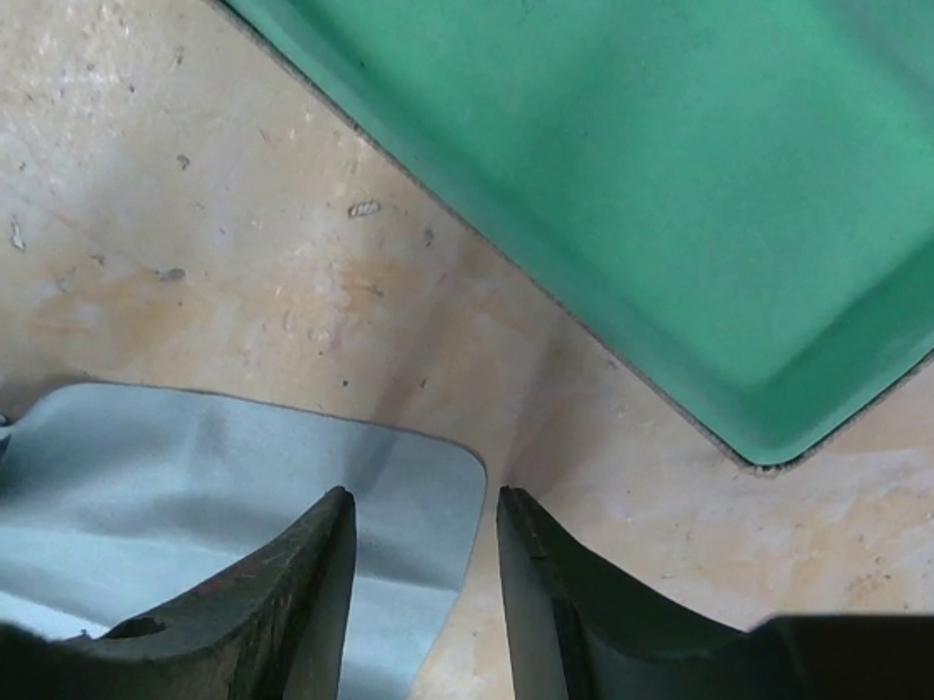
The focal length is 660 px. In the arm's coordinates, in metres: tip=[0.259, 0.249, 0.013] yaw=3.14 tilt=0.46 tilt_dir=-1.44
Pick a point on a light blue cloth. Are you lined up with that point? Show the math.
Light blue cloth: at (127, 492)
Going straight down, the gripper lands at: (430, 492)
Gap right in the picture ≈ -0.073 m
Gap up in the picture ≈ -0.004 m
Picture right, in the arm's axes = (cos(yaw), sin(yaw)) = (cos(3.14), sin(3.14)) = (-1.000, 0.002)
Picture up, in the arm's axes = (-sin(yaw), cos(yaw)) = (-0.002, -1.000)
Move = gap right × picture right + gap up × picture up = -0.073 × (-1.000, 0.002) + (-0.004) × (-0.002, -1.000) = (0.073, 0.004) m
Goal = tip + move = (0.259, 0.249) + (0.073, 0.004) = (0.332, 0.253) m
Length of the move = √(0.073² + 0.004²) = 0.073 m
Lined up (within 0.02 m)? 0.073 ≥ 0.02, so no
